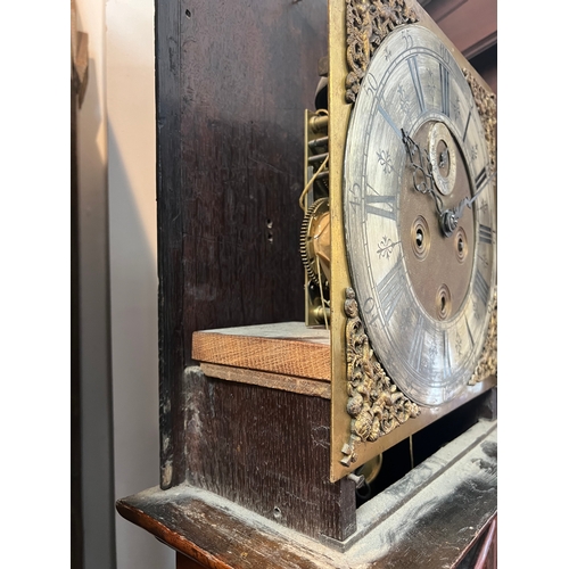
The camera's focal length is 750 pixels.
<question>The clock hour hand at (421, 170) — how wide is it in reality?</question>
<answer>2.5 centimeters or so.</answer>
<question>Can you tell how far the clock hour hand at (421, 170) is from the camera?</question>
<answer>The camera is 56.9 centimeters from the clock hour hand at (421, 170).</answer>
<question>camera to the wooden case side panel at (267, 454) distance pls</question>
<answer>Its depth is about 52.0 centimeters.</answer>
